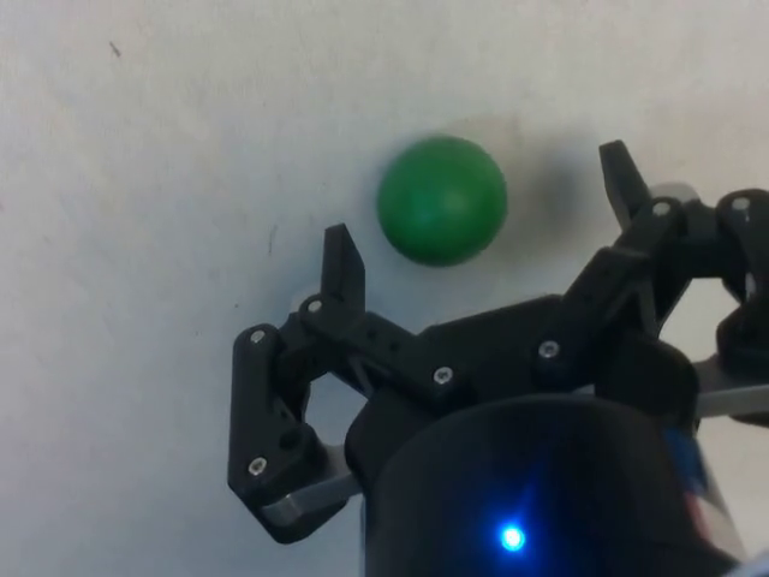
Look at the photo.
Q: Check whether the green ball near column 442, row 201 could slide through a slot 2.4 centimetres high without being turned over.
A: no
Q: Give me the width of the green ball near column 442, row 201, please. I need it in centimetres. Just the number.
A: 4.1
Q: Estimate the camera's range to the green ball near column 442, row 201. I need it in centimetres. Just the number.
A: 22.8
